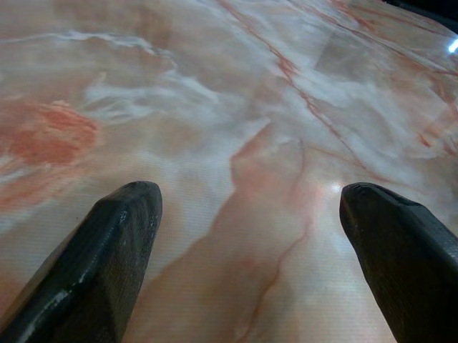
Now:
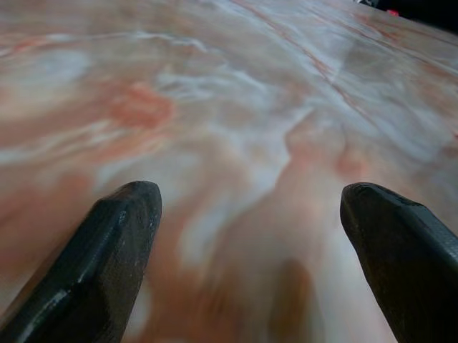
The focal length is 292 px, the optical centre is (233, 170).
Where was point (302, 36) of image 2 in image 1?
[269, 29]
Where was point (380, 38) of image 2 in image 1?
[356, 27]
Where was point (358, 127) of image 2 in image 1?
[320, 140]
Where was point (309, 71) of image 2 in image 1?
[272, 73]
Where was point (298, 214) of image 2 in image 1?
[234, 264]
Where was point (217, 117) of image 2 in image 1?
[153, 141]
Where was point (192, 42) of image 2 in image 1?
[137, 42]
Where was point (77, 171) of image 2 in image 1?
out of view
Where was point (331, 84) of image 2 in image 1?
[295, 88]
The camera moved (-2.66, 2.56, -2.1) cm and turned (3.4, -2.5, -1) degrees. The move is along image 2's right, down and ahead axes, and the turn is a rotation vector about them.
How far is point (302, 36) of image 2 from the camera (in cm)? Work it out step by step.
Same point in image 1: (269, 29)
Lens distortion: small
Corrected for the turn = (269, 29) rotated by (-3.4, 2.5, 1) degrees = (283, 50)
Shift in x = 283 − 302 = -19 px
Pixels from centre = 283 − 233 = 50 px
Depth = (focal length × move right − pixels from centre × move ahead) / shift = (292 × (-2.66) − 50 × (-2.1)) / (-19) = (-776.72 − (-105)) / (-19) = -671.72 / (-19) = 35.4 cm
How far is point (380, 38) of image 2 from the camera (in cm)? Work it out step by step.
Same point in image 1: (356, 27)
Lens distortion: small
Corrected for the turn = (356, 27) rotated by (-3.4, 2.5, 1) degrees = (370, 48)
Shift in x = 370 − 380 = -10 px
Pixels from centre = 370 − 233 = 137 px
Depth = (focal length × move right − pixels from centre × move ahead) / shift = (292 × (-2.66) − 137 × (-2.1)) / (-10) = (-776.72 − (-287.7)) / (-10) = -489.02 / (-10) = 48.9 cm
